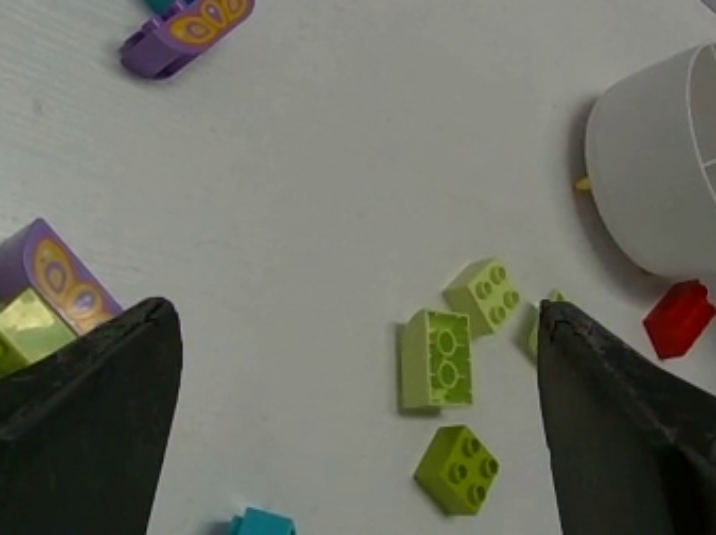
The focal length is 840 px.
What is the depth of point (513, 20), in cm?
56.9
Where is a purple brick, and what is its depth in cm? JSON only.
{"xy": [168, 41], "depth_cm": 34.1}
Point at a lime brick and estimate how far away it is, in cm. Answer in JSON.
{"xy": [455, 472], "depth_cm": 40.3}
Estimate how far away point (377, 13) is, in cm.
47.7
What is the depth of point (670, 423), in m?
0.09
